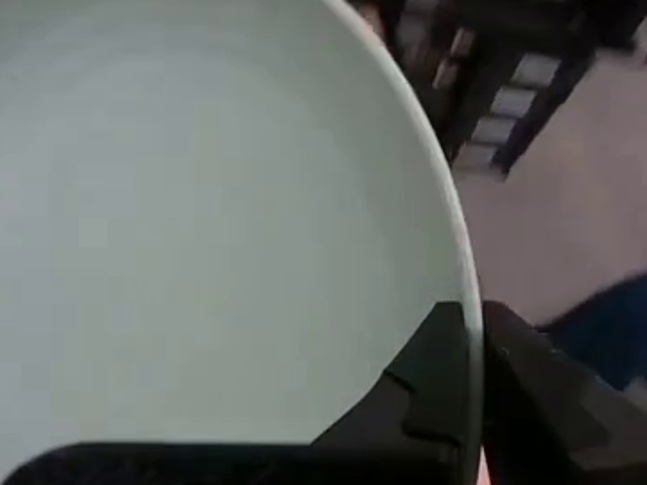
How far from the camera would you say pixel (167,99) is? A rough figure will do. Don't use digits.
Fourteen centimetres.

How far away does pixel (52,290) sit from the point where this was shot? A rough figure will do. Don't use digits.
Fifteen centimetres.

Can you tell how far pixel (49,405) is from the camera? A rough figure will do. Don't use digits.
Fifteen centimetres.

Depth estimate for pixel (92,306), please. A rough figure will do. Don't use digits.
Fifteen centimetres.

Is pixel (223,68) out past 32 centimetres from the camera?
No.

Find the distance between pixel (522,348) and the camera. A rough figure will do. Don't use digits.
Eight centimetres.

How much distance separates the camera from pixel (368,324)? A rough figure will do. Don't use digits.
Twelve centimetres.

